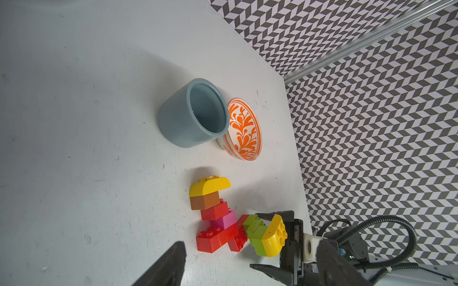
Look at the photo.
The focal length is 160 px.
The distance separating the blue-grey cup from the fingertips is 15 cm.
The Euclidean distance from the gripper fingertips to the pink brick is 18 cm.
